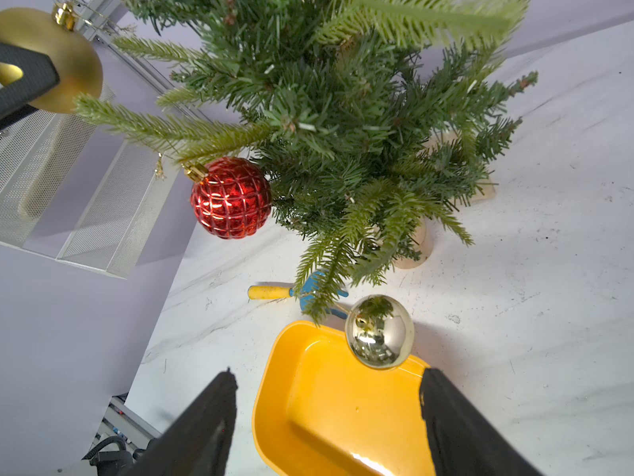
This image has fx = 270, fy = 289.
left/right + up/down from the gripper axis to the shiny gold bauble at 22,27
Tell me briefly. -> Shift 19.1 cm to the left and 12.1 cm up.
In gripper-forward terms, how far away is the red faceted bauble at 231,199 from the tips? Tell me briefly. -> 10.9 cm or so.
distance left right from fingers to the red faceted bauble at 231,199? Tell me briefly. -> Around 6.6 cm to the left.
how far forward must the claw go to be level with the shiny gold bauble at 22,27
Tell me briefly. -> 13.7 cm ahead.
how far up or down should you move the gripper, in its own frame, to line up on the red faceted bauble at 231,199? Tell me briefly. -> It's 2.6 cm up in the gripper's frame.
